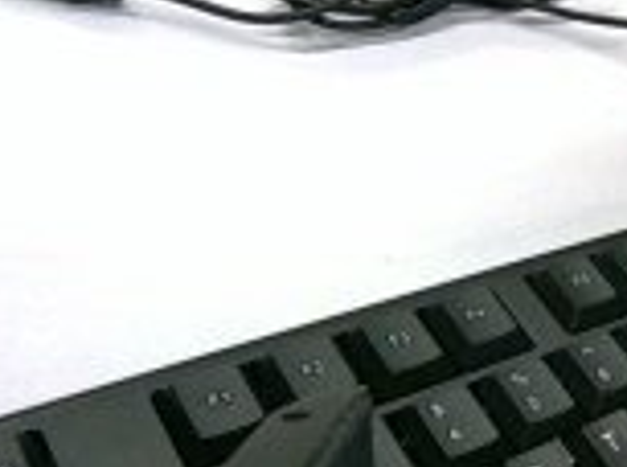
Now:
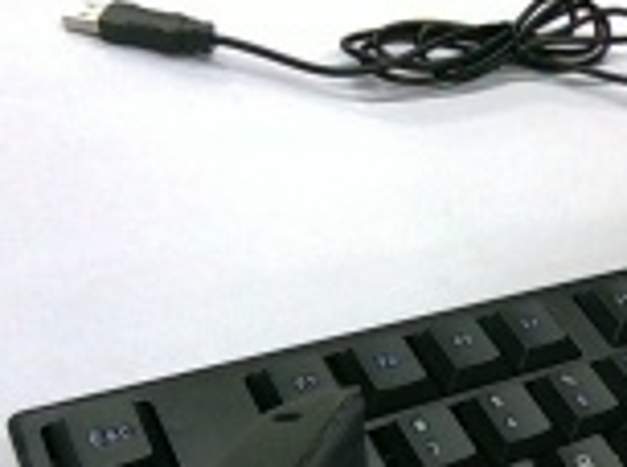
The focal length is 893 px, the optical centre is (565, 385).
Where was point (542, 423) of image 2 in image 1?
[489, 432]
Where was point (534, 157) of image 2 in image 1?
[487, 110]
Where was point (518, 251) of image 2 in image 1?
[468, 221]
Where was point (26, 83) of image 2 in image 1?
out of view
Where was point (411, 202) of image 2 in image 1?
[349, 169]
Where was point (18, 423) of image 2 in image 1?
out of view
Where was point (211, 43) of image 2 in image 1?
out of view
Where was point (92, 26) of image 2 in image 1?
out of view
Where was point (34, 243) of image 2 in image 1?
out of view
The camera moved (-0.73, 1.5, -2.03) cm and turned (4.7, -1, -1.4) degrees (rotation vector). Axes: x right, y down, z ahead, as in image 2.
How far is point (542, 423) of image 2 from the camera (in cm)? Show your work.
Same point in image 1: (489, 432)
Lens distortion: small
Corrected for the turn = (489, 432) rotated by (-4.7, 1, 1.4) degrees = (502, 504)
Shift in y = 504 - 423 = 81 px
Pixels from centre = 504 - 385 = 119 px
Depth = (focal length * move down - pixels from centre * move ahead) / shift = (893 * 1.5 - 119 * (-2.03)) / 81 = (1339.5 - (-241.57)) / 81 = 1581.07 / 81 = 19.5 cm
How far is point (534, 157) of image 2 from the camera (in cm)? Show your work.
Same point in image 1: (487, 110)
Lens distortion: small
Corrected for the turn = (487, 110) rotated by (-4.7, 1, 1.4) degrees = (510, 187)
Shift in y = 187 - 157 = 30 px
Pixels from centre = 187 - 385 = -198 px
Depth = (focal length * move down - pixels from centre * move ahead) / shift = (893 * 1.5 - (-198) * (-2.03)) / 30 = (1339.5 - 401.94) / 30 = 937.56 / 30 = 31.3 cm
